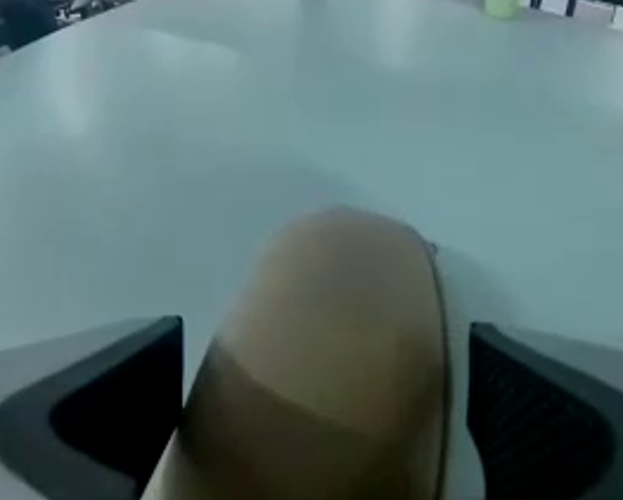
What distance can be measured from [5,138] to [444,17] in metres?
0.572

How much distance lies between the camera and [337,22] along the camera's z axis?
415mm

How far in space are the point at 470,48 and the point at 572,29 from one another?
0.691ft

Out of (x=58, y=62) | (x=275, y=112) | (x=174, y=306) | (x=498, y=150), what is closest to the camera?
(x=174, y=306)

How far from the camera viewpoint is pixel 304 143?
25.3 centimetres

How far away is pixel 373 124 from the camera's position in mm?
261

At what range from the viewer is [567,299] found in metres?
0.159

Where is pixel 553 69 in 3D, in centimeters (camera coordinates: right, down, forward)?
(25.8, -17.8, 29.7)

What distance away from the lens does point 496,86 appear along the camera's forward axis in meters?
0.284

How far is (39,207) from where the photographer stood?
0.768ft

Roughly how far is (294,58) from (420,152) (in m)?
0.205

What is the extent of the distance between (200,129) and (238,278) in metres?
0.152

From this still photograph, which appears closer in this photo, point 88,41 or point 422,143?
point 422,143

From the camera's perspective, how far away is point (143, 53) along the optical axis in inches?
15.85

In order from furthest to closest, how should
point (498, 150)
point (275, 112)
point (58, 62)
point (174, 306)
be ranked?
1. point (58, 62)
2. point (275, 112)
3. point (498, 150)
4. point (174, 306)

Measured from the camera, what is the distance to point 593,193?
195 mm

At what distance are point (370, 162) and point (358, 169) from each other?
0.037ft

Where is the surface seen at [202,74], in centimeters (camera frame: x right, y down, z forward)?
(-12.0, -18.2, 34.2)

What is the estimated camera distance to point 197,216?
218 millimetres

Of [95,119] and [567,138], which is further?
[95,119]

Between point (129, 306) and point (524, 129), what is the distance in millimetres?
296

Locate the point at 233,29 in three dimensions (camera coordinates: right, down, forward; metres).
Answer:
(-0.113, -0.299, 0.425)

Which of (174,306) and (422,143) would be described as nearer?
(174,306)
